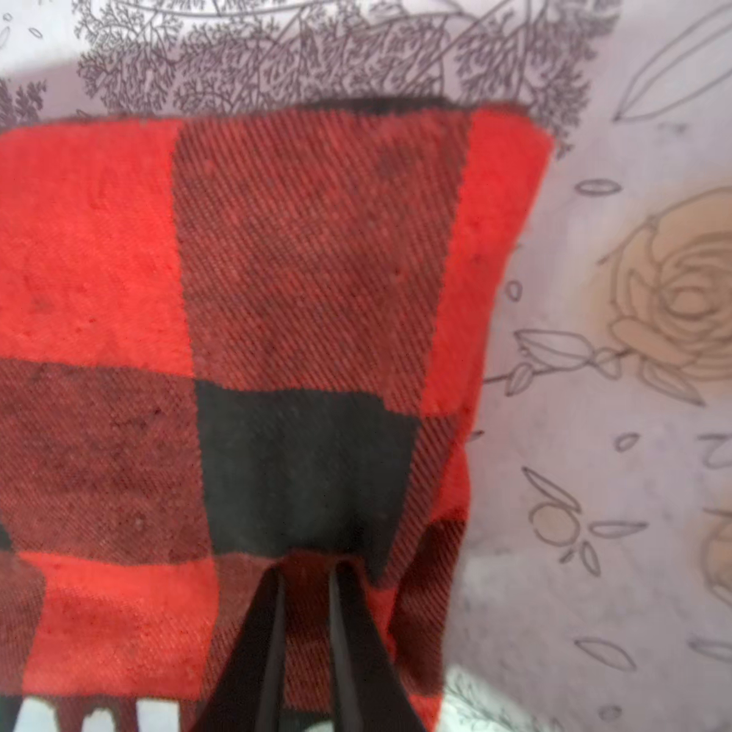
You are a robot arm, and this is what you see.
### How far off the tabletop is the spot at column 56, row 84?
0.0cm.

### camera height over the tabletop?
8.3cm.

